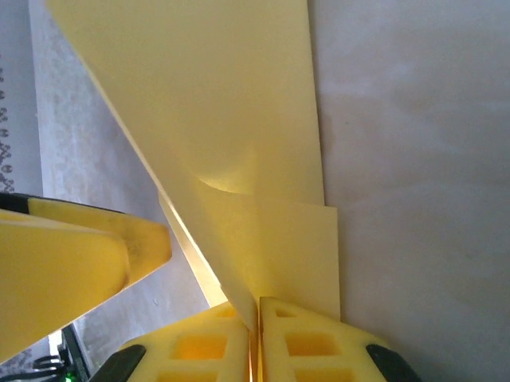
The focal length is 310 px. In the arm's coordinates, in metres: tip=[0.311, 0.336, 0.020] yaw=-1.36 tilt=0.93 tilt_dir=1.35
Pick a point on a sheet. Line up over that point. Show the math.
Sheet: pixel (240, 119)
Spot straight below the gripper: (277, 304)
Offset right in the image ≈ -0.003 m
Offset up in the image ≈ 0.057 m
Image right, in the arm's axes = (cos(yaw), sin(yaw)) = (cos(-1.36), sin(-1.36)) = (0.209, -0.978)
Image up, in the arm's axes = (-sin(yaw), cos(yaw)) = (0.978, 0.209)
Move = offset right · image right + offset up · image up = -0.003 · (0.209, -0.978) + 0.057 · (0.978, 0.209) = (0.055, 0.015) m
Target = tip + move = (0.311, 0.336) + (0.055, 0.015) = (0.366, 0.351) m
Distance to move = √(0.055² + 0.015²) = 0.057 m
Lined up already (within 0.02 m)? 0.057 ≥ 0.02, so no
